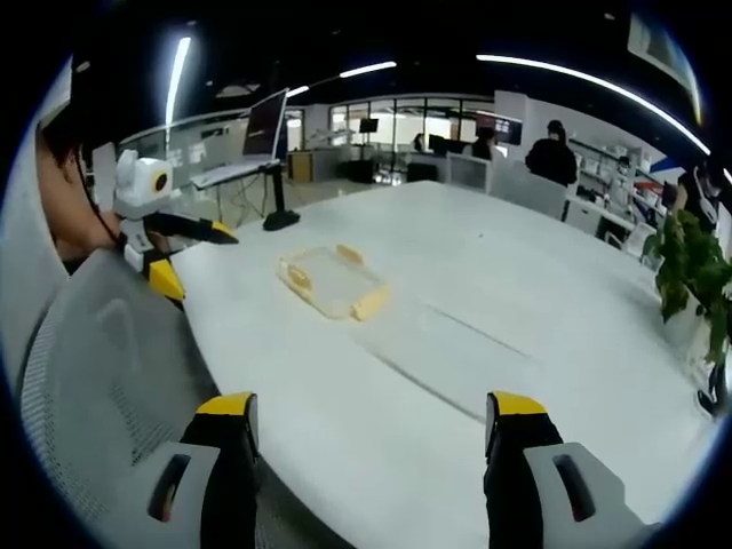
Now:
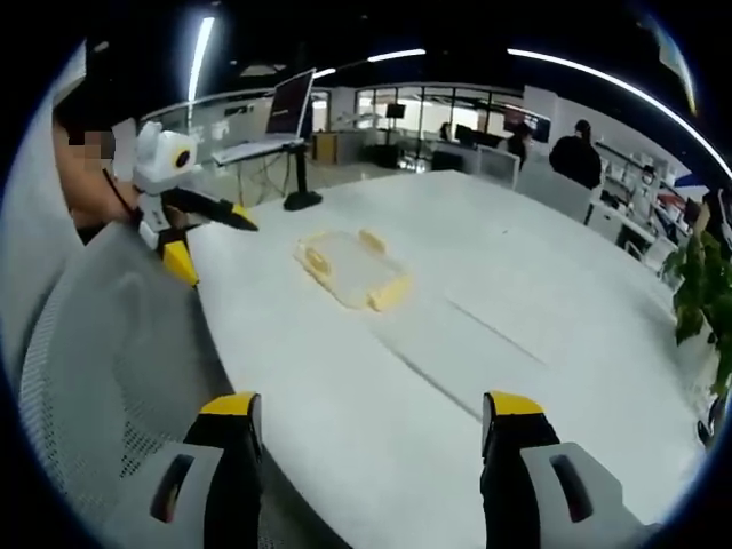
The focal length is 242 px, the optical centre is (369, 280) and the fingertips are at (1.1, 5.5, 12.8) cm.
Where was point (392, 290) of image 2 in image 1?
[372, 300]
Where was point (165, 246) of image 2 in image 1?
[150, 265]
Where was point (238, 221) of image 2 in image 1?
[219, 236]
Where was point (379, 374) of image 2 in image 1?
[366, 380]
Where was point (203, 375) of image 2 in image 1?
[195, 394]
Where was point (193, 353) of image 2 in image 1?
[185, 376]
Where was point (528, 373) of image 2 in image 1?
[515, 368]
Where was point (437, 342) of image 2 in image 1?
[421, 346]
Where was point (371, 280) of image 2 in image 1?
[352, 292]
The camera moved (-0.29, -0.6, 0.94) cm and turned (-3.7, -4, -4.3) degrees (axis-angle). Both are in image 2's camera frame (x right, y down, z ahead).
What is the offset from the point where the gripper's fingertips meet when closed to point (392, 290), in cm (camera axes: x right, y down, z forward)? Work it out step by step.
Same point in image 1: (372, 300)
Lens distortion: small
With the camera's turn undone = (372, 300) rotated by (3.7, 4, 4.3) degrees = (388, 285)
Disparity in y = 285 - 290 = -5 px, too small to triangulate
Depth by eye ~ 30.7 cm
Right of the camera = (x - centre x) * depth / focal length = (392 - 369) * 30.7 / 242 = 2.9 cm
Down from the camera = (y - centre y) * depth / focal length = (290 - 280) * 30.7 / 242 = 1.3 cm
Offset = (right, down, depth) - fingertips = (2.9, 1.3, 30.7) - (1.1, 5.5, 12.8) = (1.8, -4.2, 17.9) cm
Between the fingers? no
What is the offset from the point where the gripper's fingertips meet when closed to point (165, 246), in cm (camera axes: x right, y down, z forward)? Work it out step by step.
Same point in image 1: (150, 265)
Lens distortion: too large to triangulate
Depth by eye ~ 17.2 cm
Right of the camera ~ -19.9 cm
Down from the camera ~ -3.3 cm
Offset = (right, down, depth) - fingertips = (-19.9, -3.3, 17.2) - (1.1, 5.5, 12.8) = (-21.0, -8.8, 4.4) cm
Between the fingers? no
